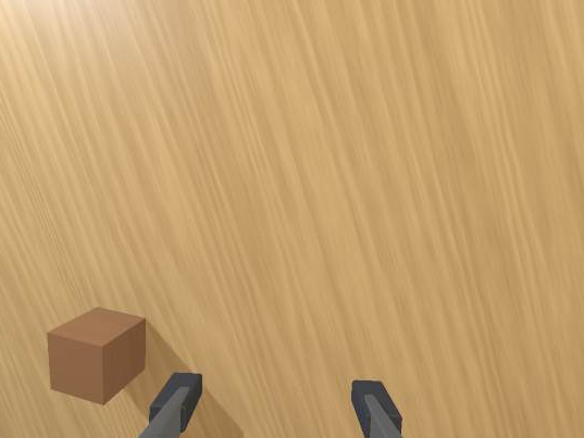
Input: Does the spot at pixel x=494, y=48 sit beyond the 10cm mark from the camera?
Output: yes
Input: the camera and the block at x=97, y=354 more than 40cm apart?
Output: no
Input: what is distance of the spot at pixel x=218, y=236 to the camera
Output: It's about 25.5cm away.
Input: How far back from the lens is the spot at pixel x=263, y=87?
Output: 23.1cm from the camera.
